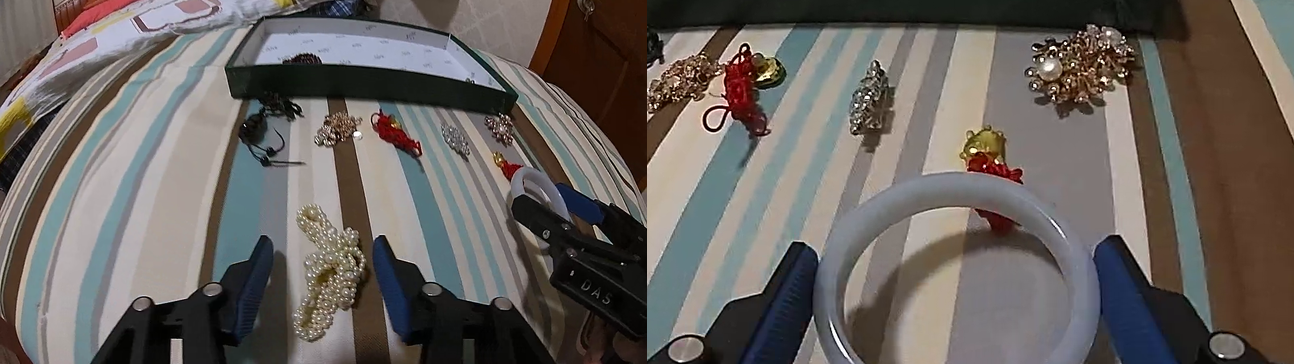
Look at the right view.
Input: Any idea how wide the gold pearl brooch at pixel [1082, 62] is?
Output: 30 mm
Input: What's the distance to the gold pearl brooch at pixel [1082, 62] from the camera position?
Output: 188 mm
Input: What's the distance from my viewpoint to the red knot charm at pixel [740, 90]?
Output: 191 mm
